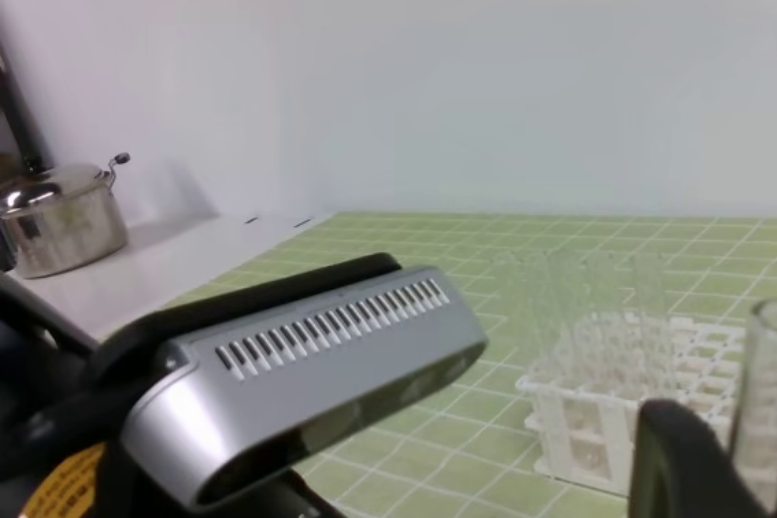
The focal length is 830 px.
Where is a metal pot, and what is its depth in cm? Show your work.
Location: (62, 224)
Opposite edges: (58, 167), (82, 264)
Size in pixels = √((82 − 58)² + (264 − 167)²) = 100 px
Real size ≈ 18.4 cm
Depth = focal length × real size ÷ size in pixels = 830 × 18.4 ÷ 100 = 152.7 cm
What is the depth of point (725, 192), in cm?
86.4
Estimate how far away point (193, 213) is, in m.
1.56
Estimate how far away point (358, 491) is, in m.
0.57
